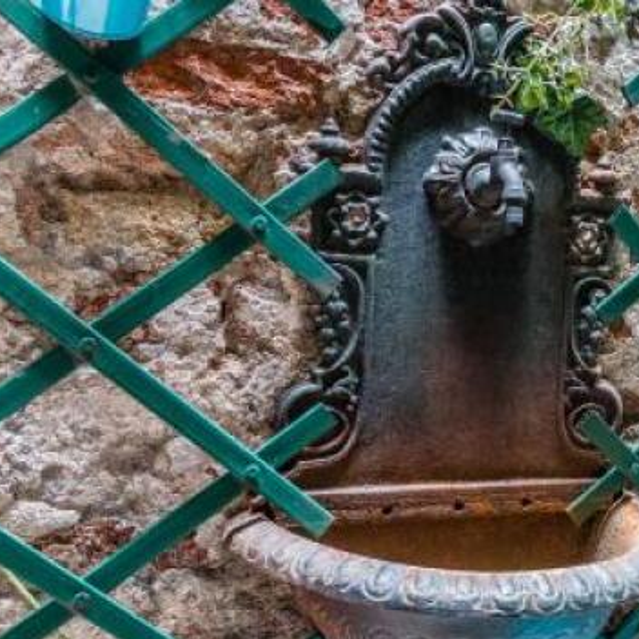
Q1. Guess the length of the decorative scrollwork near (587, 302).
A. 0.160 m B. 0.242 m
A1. B

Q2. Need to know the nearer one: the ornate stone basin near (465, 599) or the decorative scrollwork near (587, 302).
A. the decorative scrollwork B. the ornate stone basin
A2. B

